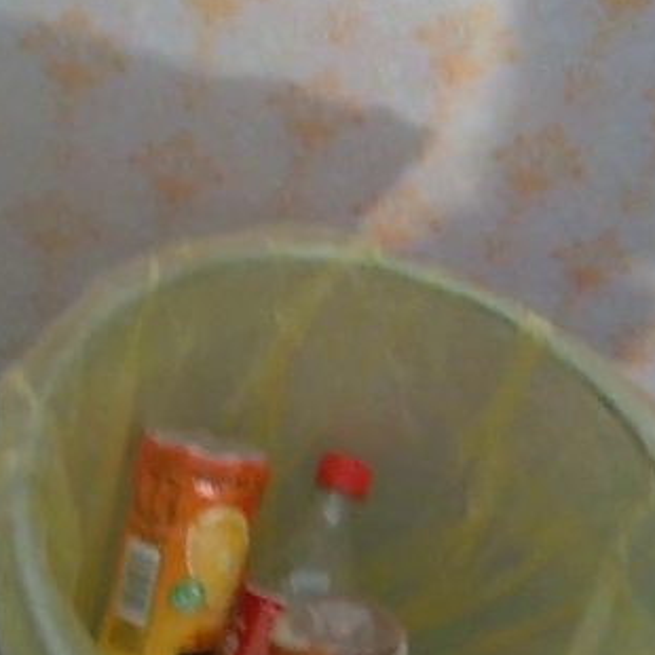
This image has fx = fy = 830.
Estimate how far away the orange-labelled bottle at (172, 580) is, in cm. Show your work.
Physical size: about 5.5 cm
Opposite edges: (119, 568), (236, 596)
Size in pixels = sqrt((236 - 119)^2 + (596 - 568)^2) = 120 px
Depth = focal length * physical size / size in pixels = 830 * 5.5 / 120 = 38.0 cm
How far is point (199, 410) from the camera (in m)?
0.422
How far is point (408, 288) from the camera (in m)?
0.404
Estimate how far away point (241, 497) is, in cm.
37.9
